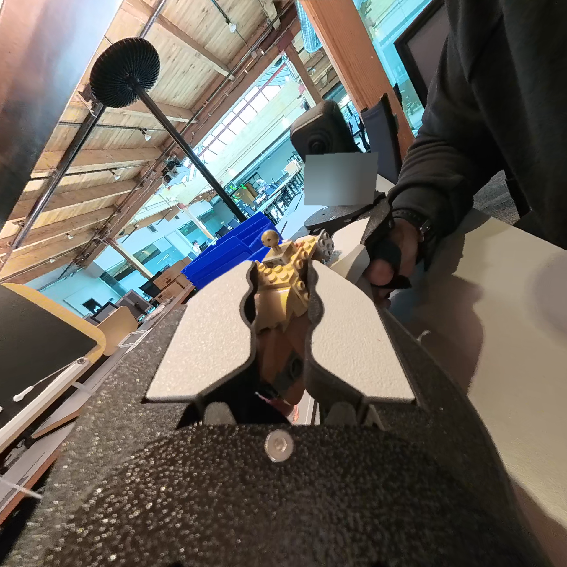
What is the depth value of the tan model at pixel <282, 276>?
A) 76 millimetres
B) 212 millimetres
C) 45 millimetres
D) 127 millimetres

D)

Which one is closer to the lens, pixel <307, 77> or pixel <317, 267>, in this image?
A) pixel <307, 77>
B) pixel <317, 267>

B)

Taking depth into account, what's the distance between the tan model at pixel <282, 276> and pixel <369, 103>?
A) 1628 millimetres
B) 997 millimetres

A)

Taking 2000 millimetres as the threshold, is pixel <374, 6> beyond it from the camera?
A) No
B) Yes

B)

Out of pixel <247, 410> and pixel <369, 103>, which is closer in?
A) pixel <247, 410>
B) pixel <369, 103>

A)

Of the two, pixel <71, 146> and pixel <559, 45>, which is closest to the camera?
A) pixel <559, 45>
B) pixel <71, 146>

A)

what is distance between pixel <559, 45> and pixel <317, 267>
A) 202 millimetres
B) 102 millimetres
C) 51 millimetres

A)

